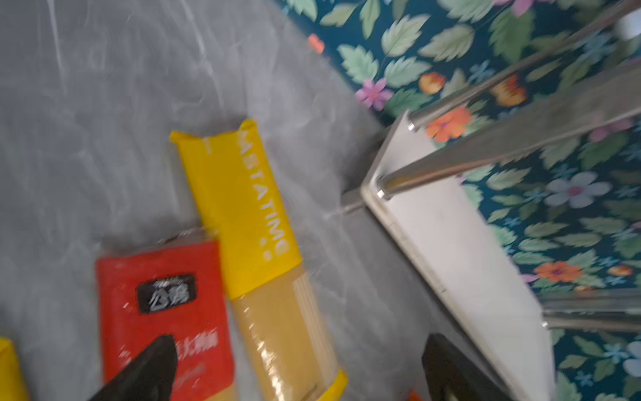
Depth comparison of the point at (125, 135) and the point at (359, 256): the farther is the point at (359, 256).
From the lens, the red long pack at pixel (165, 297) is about 204 mm away.
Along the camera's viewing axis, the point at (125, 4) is 262 mm out.
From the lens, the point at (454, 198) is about 472 mm away.
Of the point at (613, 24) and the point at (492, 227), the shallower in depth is the point at (613, 24).
